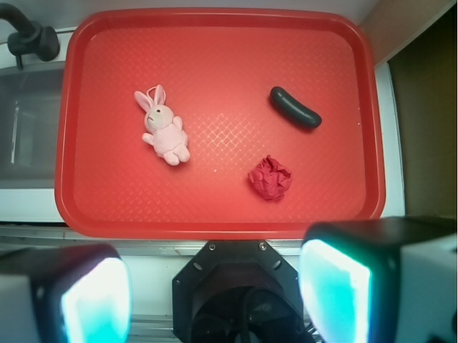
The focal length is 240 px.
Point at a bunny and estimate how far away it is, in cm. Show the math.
Pixel: (164, 128)
Endpoints: (148, 131), (181, 120)
Apparent size = √((181 - 148)² + (131 - 120)²) = 35 px
True size ≈ 4.1 cm
Depth = focal length × true size / apparent size = 240 × 4.1 / 35 = 28.1 cm
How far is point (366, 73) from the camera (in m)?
0.307
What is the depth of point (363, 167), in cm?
30.4
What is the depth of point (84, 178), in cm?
29.8
